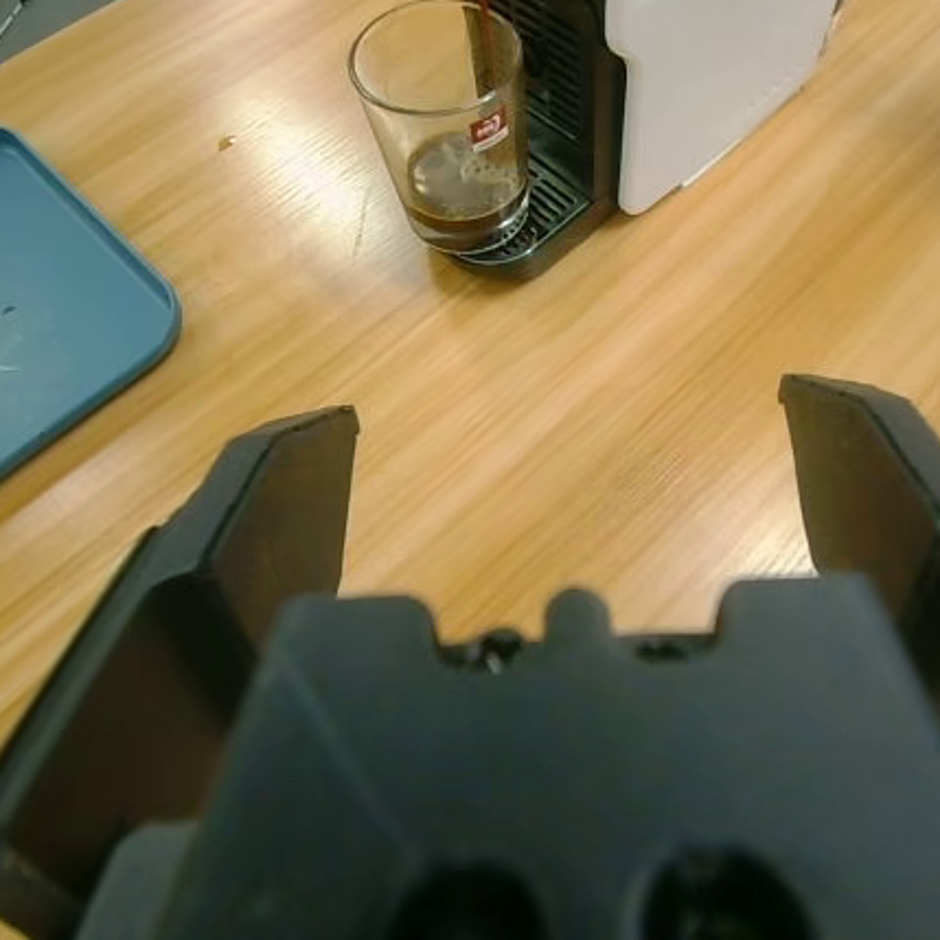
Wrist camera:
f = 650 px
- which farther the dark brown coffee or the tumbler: the dark brown coffee
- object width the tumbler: 6.6 cm
